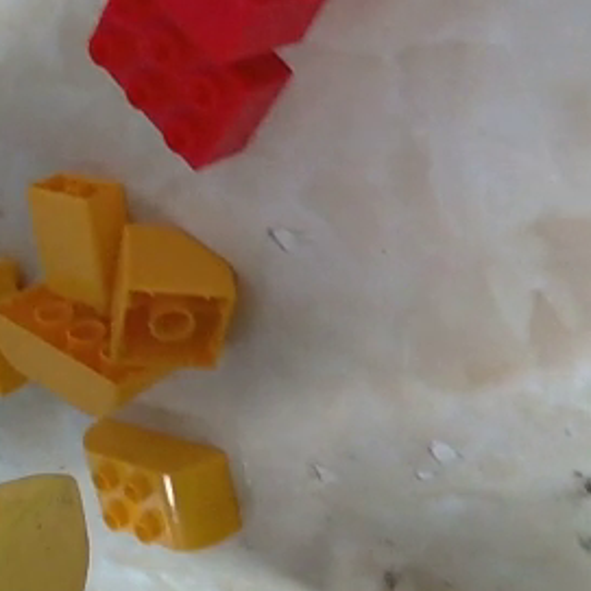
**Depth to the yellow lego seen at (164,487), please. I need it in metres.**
0.283 metres.

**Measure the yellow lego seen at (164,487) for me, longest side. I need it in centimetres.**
5.2 centimetres.

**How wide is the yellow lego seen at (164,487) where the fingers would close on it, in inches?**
1.4 inches.

